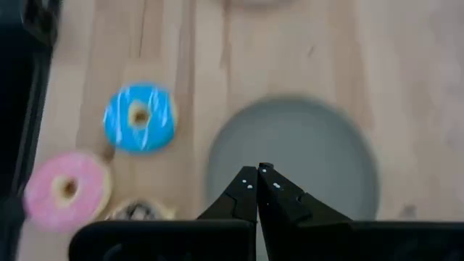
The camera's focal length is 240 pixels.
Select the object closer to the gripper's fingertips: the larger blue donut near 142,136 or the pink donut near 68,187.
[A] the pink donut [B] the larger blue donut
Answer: B
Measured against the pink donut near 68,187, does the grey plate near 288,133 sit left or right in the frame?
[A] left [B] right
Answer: B
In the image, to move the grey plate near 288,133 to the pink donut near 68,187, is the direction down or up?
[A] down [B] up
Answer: A
